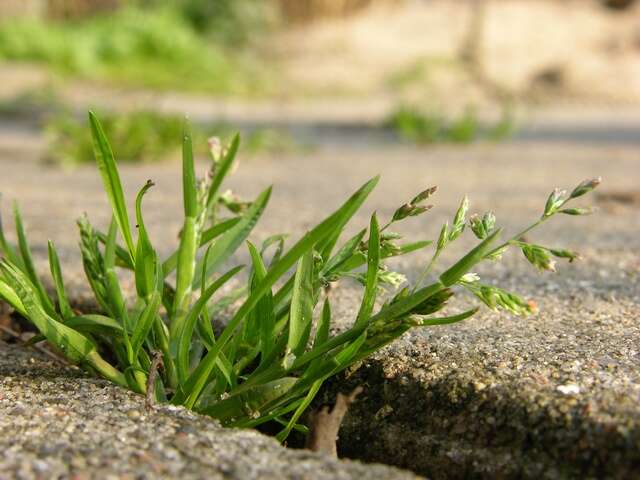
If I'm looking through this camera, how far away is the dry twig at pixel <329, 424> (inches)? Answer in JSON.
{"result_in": 9.4}
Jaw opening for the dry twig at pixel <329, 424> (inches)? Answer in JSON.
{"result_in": 0.2}
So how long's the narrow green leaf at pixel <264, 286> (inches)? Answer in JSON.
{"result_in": 2.0}
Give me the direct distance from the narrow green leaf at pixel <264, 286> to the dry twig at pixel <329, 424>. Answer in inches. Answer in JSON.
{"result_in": 1.0}
